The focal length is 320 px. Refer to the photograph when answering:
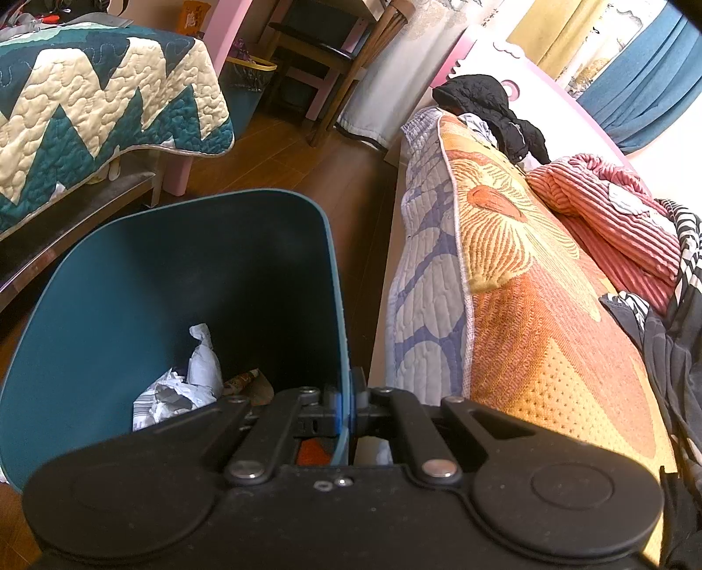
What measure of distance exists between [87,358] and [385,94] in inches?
65.62

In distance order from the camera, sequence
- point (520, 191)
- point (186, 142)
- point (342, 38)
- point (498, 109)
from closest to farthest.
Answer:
point (520, 191) → point (186, 142) → point (498, 109) → point (342, 38)

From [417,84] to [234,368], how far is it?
62.62 inches

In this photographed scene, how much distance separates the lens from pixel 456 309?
23.5 cm

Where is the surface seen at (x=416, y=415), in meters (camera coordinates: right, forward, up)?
(0.019, 0.079, -0.030)

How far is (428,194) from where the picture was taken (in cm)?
46.0

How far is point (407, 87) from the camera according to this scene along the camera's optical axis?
1366 mm

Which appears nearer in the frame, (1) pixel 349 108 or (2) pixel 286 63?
(2) pixel 286 63

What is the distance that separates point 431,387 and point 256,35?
1830 mm

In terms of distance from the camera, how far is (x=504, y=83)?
3.830ft

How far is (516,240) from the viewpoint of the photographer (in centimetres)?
25.3

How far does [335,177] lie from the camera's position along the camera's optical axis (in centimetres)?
111.6

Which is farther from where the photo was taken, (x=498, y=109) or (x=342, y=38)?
(x=342, y=38)

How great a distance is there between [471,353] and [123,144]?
53.5 centimetres

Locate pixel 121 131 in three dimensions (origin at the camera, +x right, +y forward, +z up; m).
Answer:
(-0.318, 0.339, 0.238)

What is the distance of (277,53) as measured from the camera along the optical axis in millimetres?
1074

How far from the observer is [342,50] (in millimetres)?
1045

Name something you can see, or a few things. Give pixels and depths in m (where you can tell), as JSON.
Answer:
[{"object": "teal zigzag quilt", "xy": [88, 122]}, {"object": "bed", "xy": [526, 272], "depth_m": 0.208}]
